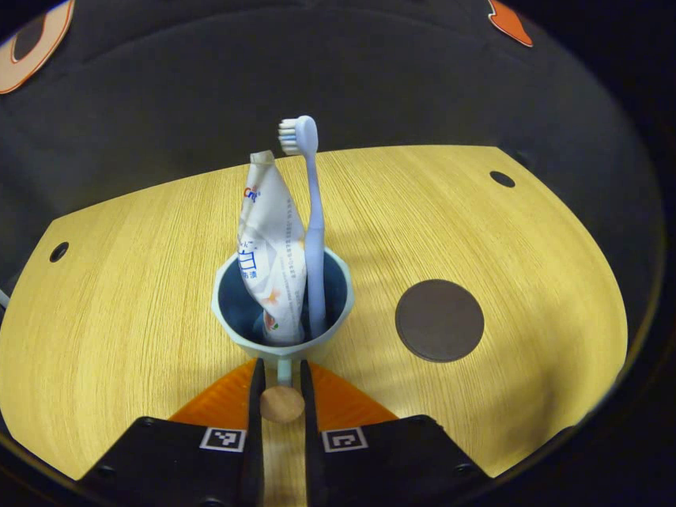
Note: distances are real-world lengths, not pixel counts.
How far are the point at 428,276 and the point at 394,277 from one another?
0.042m

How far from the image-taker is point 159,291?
9.30 inches

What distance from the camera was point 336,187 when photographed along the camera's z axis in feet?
1.216

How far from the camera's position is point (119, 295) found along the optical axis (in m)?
0.224

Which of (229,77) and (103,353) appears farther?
(229,77)

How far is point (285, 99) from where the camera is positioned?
0.315 m

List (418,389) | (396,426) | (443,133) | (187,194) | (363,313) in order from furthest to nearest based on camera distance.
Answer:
(443,133), (187,194), (363,313), (418,389), (396,426)

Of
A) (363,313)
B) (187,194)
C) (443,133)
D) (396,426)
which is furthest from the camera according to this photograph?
(443,133)

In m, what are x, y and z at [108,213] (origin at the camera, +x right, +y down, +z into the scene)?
(-0.431, -0.090, 0.329)

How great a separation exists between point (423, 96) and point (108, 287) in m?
0.624

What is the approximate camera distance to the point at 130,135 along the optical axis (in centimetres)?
26.0

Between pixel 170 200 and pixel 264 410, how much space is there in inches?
15.83

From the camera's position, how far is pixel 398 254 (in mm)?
289

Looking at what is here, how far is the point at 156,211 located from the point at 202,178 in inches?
4.39

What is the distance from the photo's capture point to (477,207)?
359 mm

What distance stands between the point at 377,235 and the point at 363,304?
10.5cm

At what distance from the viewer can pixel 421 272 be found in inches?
10.77

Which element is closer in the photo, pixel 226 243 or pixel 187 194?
pixel 226 243

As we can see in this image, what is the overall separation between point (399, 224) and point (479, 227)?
12.9 cm

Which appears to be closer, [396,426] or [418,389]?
[396,426]

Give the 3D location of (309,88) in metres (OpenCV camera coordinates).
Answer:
(-0.026, -0.285, 0.310)

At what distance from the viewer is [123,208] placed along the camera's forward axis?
33.7 cm

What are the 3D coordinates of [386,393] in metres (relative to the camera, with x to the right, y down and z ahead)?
(0.049, 0.135, 0.186)
